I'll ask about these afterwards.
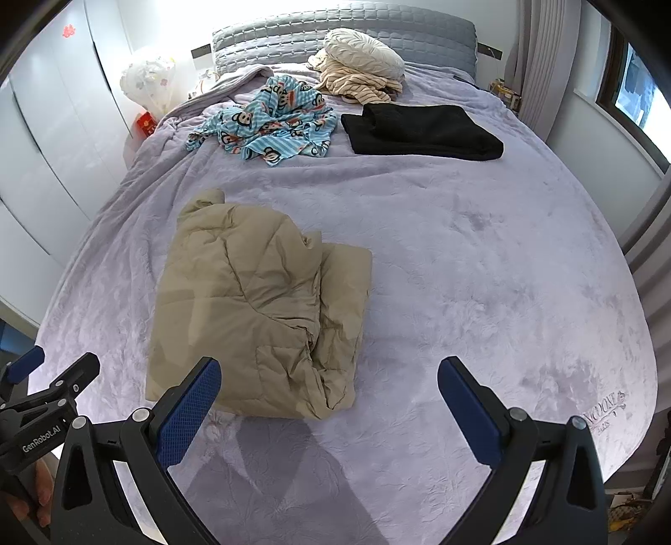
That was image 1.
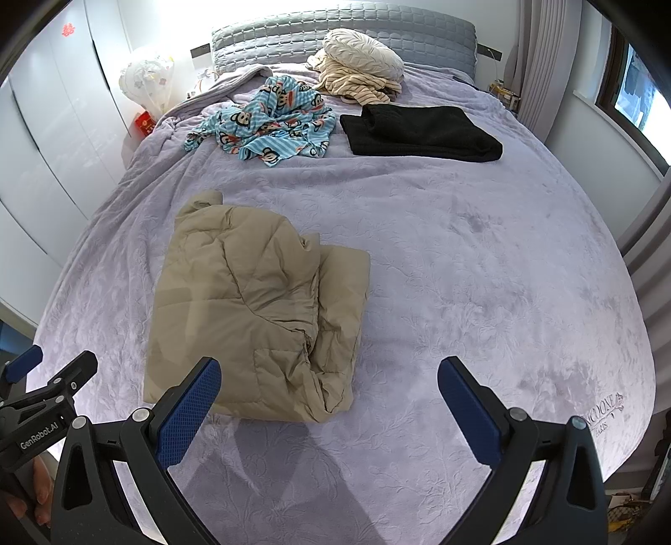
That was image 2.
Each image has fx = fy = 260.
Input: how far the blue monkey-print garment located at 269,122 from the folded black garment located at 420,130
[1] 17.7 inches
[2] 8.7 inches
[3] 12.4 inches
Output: 1
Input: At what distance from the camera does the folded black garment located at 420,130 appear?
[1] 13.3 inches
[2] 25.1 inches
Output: 2
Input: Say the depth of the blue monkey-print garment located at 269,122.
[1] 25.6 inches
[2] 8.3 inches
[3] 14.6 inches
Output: 1
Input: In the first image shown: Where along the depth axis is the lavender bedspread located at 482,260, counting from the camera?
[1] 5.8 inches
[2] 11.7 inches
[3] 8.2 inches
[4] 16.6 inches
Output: 4
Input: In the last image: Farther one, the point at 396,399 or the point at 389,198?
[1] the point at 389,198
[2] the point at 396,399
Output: 1
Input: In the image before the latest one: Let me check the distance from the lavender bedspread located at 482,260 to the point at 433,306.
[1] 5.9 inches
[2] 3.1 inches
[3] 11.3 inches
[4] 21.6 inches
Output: 1
